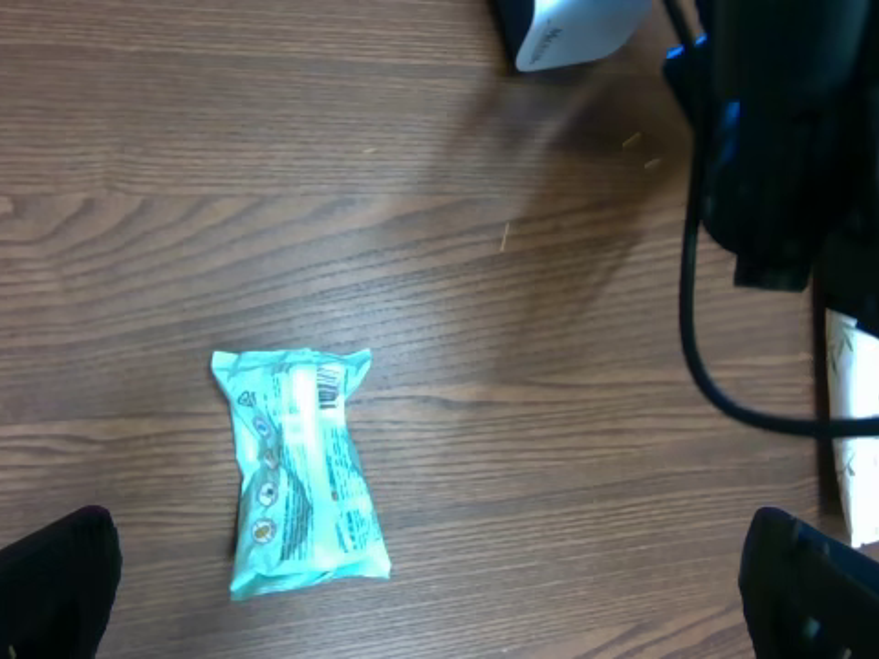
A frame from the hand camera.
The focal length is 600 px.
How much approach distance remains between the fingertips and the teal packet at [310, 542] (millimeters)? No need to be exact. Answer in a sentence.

Measured along the approach axis, the fingertips are short of the teal packet at [310, 542] by 155 mm.

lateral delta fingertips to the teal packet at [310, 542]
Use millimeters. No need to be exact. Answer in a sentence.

To line the gripper up with the teal packet at [310, 542], it needs to move 56 mm left.

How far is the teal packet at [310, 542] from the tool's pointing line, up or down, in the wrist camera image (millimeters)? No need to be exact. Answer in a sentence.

In the gripper frame, the vertical correction needed to align with the teal packet at [310, 542] is 159 mm down.

